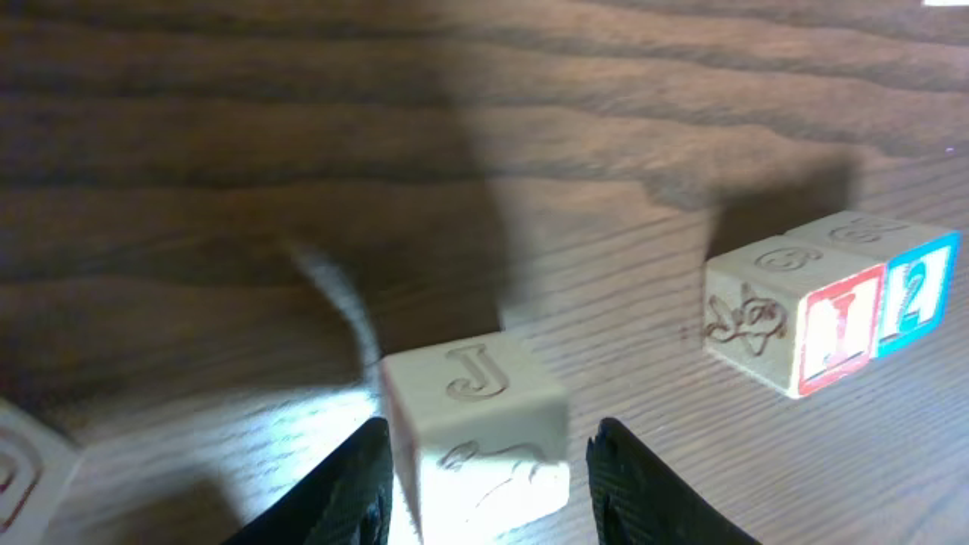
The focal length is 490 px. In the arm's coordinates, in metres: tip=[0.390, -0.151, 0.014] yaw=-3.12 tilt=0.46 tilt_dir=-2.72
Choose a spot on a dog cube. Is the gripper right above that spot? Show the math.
Dog cube: pixel (916, 249)
Going straight down, the gripper lands at: (482, 447)
Offset right in the picture ~ 0.117 m
Offset up in the picture ~ 0.031 m
Picture right, in the arm's axes = (cos(yaw), sin(yaw)) = (cos(-3.12), sin(-3.12)) = (-1.000, -0.022)
Picture up, in the arm's axes = (-sin(yaw), cos(yaw)) = (0.022, -1.000)
Move = offset right * picture right + offset up * picture up = 0.117 * (-1.000, -0.022) + 0.031 * (0.022, -1.000) = (-0.116, -0.034) m
New position = tip + move = (0.390, -0.151) + (-0.116, -0.034) = (0.274, -0.185) m
Length of the move = sqrt((-0.116)**2 + (-0.034)**2) = 0.121 m
Lined up (within 0.02 m)? 0.121 >= 0.02, so no
